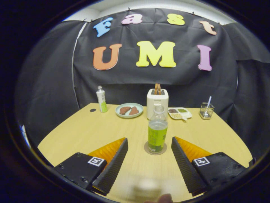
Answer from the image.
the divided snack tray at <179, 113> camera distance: 52.4 cm.
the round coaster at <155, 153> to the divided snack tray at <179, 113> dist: 35.1 cm.
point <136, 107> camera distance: 65.6 cm.
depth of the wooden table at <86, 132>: 41.3 cm.
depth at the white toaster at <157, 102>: 44.2 cm.
